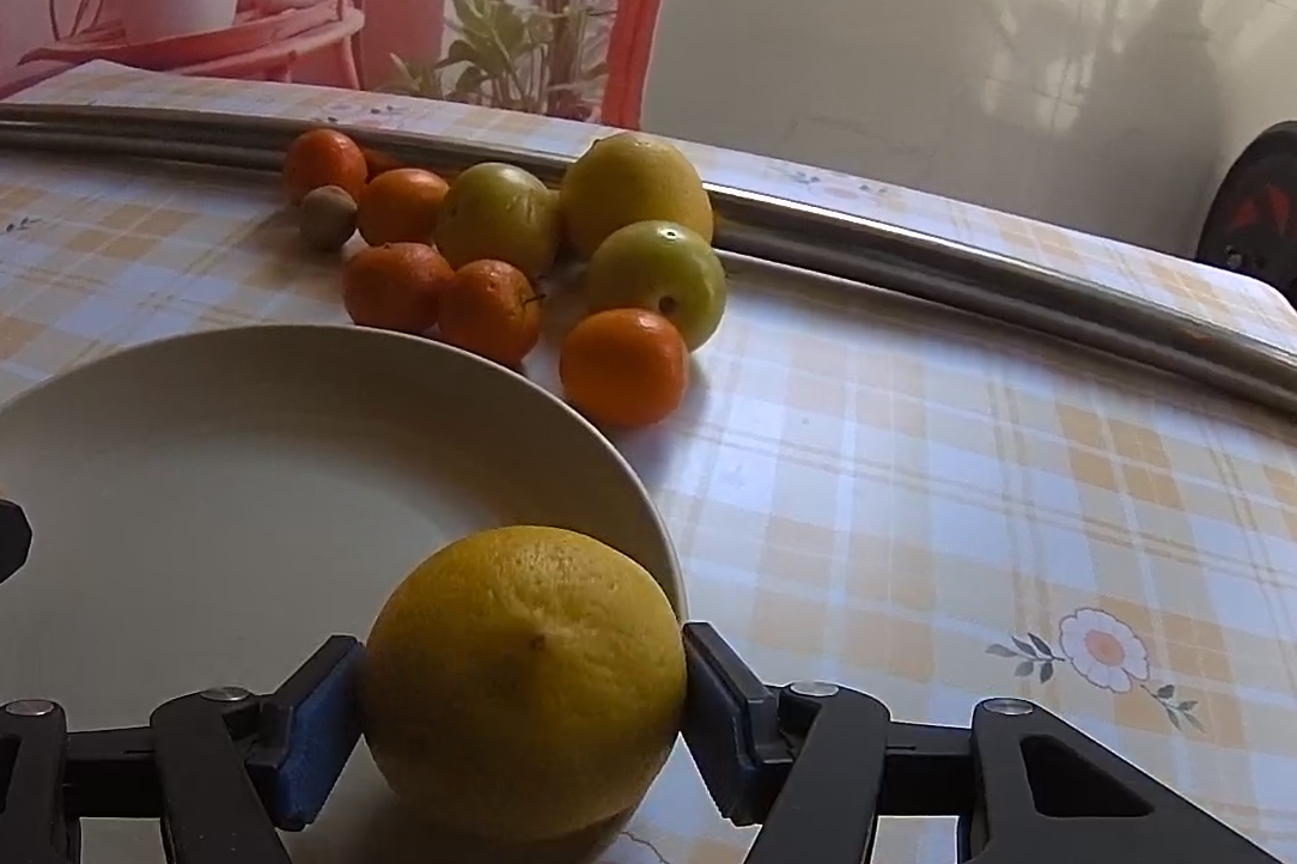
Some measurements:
estimated width of the large yellow citrus: 44 mm
